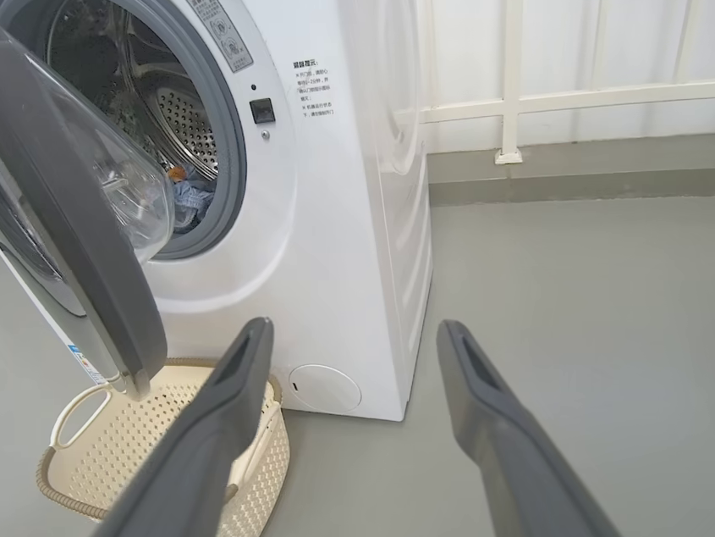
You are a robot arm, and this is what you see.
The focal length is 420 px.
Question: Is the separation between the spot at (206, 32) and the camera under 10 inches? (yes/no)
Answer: No.

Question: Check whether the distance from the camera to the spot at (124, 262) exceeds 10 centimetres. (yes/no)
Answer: Yes.

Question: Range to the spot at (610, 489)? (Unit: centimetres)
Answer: 46.5

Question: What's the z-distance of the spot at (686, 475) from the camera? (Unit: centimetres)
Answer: 46.2

